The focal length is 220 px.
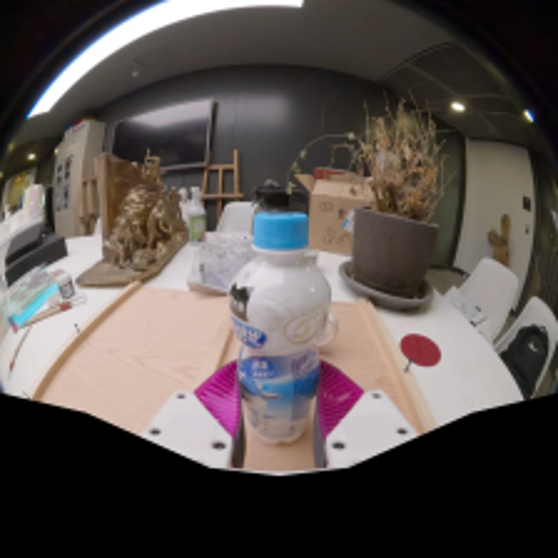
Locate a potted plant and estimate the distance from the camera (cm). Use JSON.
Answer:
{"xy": [394, 220], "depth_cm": 39.3}

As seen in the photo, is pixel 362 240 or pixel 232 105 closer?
pixel 362 240

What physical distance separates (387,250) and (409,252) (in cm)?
5.2

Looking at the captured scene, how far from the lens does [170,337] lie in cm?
32.1

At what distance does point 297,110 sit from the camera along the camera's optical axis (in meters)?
2.017

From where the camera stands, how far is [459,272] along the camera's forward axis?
10.197ft

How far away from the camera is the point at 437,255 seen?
3.085 metres

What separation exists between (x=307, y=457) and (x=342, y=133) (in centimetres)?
290.3

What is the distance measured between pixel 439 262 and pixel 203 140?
13.624ft

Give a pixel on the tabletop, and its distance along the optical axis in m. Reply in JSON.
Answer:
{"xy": [125, 349], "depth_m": 0.271}

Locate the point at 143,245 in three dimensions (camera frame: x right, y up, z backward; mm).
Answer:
(-420, 99, -566)

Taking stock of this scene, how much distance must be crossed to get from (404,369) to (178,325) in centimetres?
38.0

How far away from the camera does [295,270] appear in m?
0.100

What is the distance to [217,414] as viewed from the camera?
0.267ft

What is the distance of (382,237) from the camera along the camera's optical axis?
0.424m

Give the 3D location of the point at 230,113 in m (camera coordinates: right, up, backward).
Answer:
(-0.589, 1.939, -1.962)

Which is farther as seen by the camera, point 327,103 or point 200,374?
point 327,103

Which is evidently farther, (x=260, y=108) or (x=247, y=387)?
(x=260, y=108)

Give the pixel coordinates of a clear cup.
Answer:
(227,260)

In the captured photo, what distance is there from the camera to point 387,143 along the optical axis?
0.471 m
